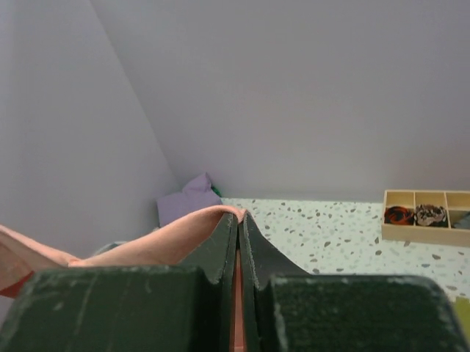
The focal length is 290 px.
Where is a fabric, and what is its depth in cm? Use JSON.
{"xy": [196, 196], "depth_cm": 119.8}
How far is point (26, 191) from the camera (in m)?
0.834
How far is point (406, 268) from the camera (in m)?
0.710
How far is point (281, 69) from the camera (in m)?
0.841
